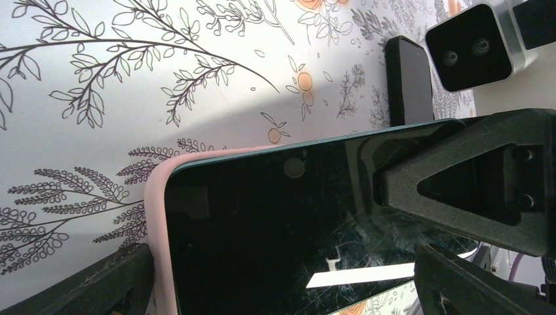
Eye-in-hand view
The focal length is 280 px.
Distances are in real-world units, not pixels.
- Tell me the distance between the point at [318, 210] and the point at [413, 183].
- Around 4.3 cm.
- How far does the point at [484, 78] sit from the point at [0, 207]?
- Around 21.2 cm.
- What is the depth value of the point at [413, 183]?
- Around 12.0 cm.
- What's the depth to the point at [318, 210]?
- Around 11.8 cm.
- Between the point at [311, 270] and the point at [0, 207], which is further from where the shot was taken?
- The point at [311, 270].
